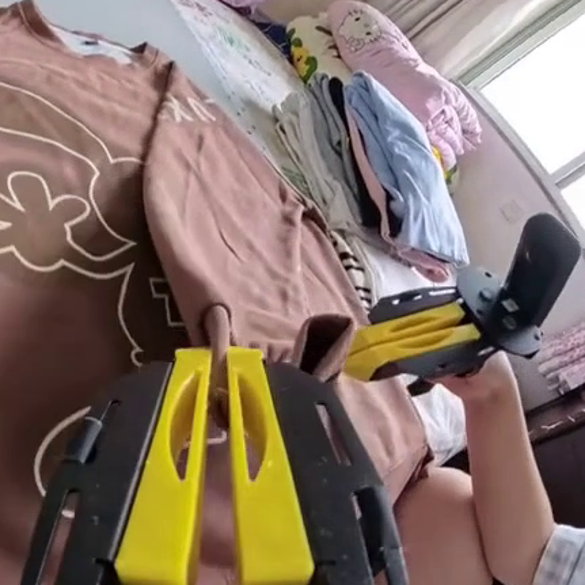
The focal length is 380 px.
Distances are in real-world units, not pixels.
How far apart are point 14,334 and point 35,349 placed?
0.71 inches

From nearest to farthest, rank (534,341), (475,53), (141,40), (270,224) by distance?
(534,341), (270,224), (141,40), (475,53)

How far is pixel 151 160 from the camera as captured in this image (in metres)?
0.41

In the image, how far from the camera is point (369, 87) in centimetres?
84.2

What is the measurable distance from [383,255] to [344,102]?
0.40 meters

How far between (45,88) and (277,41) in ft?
6.36

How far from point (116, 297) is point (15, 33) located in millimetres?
479

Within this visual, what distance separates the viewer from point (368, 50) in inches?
63.85

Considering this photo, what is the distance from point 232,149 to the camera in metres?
0.59

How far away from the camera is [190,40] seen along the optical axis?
37.09 inches

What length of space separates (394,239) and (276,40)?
172.6cm

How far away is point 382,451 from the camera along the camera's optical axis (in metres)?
0.46

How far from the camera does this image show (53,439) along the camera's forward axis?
0.611 ft

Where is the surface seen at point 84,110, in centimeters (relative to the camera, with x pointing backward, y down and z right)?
(-39.4, -23.2, -24.1)

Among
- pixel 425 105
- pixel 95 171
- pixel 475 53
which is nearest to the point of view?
pixel 95 171

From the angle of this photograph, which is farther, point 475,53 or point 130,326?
point 475,53

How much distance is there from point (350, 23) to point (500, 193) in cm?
117.3

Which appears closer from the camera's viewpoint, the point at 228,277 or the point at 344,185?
the point at 228,277

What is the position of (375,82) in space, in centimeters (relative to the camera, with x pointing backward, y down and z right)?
(-85.0, -50.3, 21.3)

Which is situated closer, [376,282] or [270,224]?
[270,224]

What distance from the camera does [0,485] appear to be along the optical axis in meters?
0.15

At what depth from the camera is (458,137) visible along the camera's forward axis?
5.418 feet

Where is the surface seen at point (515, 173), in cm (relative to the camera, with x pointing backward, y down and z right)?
(-193.5, -68.1, 125.6)
